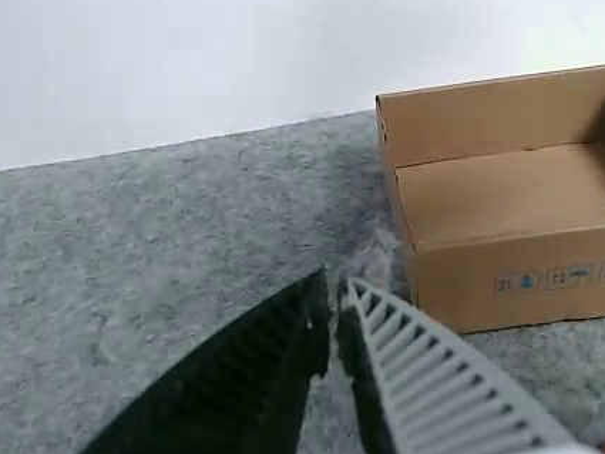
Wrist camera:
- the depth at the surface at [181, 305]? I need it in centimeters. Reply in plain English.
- The camera is 32.9 cm from the surface at [181, 305].
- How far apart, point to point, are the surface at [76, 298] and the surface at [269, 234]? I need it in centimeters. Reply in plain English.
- About 10.5 cm apart.
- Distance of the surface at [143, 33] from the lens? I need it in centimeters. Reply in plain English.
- It's about 43.2 cm away.
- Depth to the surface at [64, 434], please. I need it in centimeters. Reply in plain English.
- 27.5 cm, roughly.
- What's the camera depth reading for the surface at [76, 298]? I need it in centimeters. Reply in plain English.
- The camera is 34.8 cm from the surface at [76, 298].
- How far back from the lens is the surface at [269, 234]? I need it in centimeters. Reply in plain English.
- 36.7 cm, roughly.
